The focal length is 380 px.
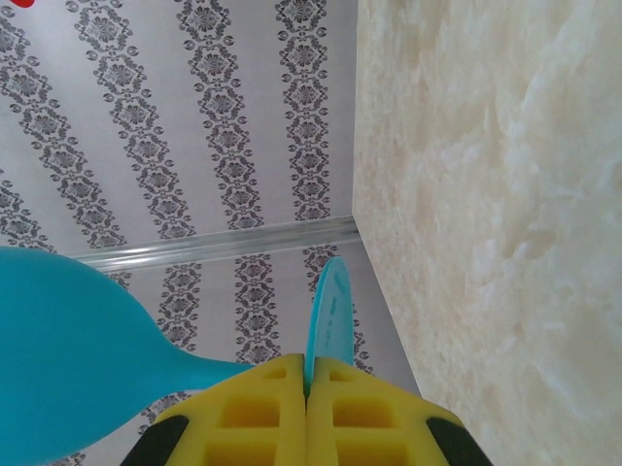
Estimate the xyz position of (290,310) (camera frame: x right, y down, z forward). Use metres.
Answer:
(-0.025, 0.127, 0.656)

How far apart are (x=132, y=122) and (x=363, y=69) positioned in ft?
1.188

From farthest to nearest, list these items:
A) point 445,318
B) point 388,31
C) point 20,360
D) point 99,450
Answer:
point 99,450, point 388,31, point 445,318, point 20,360

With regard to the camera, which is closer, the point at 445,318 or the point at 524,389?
the point at 524,389

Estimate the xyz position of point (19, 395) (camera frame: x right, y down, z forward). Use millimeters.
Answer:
(-79, 44, 105)

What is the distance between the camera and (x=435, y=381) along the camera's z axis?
403 millimetres

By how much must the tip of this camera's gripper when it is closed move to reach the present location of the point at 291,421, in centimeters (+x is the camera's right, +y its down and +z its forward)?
(-0.3, -0.4, -3.1)

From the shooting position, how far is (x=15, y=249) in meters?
0.129

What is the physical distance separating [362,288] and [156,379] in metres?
0.582

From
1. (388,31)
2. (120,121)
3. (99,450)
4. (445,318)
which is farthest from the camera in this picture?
(120,121)

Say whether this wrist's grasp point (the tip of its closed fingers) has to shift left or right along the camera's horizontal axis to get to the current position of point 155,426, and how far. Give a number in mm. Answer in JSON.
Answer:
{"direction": "left", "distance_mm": 25}

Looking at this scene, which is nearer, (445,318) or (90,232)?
(445,318)

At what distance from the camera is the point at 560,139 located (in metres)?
0.186

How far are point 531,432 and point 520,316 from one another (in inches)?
3.04

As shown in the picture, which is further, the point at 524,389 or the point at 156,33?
the point at 156,33

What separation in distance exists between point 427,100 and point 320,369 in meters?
0.304

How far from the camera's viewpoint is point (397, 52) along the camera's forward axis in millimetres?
381

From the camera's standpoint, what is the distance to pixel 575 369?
0.645 ft

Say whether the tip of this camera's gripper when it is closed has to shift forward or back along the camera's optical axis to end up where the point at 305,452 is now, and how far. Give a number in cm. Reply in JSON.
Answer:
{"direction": "back", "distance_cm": 3.8}

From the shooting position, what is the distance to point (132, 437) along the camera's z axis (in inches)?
20.19

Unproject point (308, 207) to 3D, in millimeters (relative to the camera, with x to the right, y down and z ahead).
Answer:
(8, -56, 748)

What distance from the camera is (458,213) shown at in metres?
0.302

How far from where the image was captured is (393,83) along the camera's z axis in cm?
40.6

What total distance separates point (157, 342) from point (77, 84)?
56.8cm

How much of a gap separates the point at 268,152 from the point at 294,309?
27.3 centimetres

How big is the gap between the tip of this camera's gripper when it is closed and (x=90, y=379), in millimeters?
68

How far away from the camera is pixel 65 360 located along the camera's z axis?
0.364 feet
